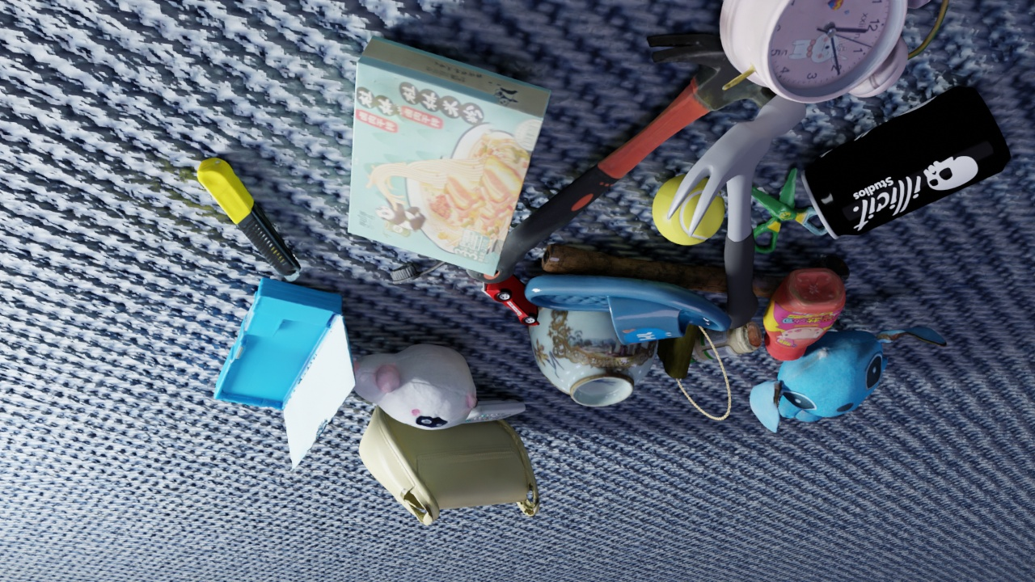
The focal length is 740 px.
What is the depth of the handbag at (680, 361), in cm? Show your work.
Edges: (679, 337), (723, 420)
Actual span across the line of sight ≈ 10.2 cm
Span in pixels = √((723 − 679)² + (420 − 337)²) = 94 px
Depth = focal length × actual span / span in pixels = 740 × 10.2 / 94 = 80.3 cm
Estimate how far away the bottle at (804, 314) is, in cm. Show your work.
Edges: (839, 276), (766, 349)
Actual span across the line of sight ≈ 11.2 cm
Span in pixels = √((839 − 766)² + (349 − 276)²) = 103 px
Depth = focal length × actual span / span in pixels = 740 × 11.2 / 103 = 80.5 cm
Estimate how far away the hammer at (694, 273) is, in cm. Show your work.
Edges: (541, 264), (847, 277)
Actual span across the line of sight ≈ 33.4 cm
Span in pixels = √((847 − 541)² + (277 − 264)²) = 306 px
Depth = focal length × actual span / span in pixels = 740 × 33.4 / 306 = 80.8 cm
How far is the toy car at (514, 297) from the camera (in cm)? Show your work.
Edges: (487, 282), (538, 324)
Actual span across the line of sight ≈ 7.1 cm
Span in pixels = √((538 − 487)² + (324 − 282)²) = 66 px
Depth = focal length × actual span / span in pixels = 740 × 7.1 / 66 = 79.6 cm
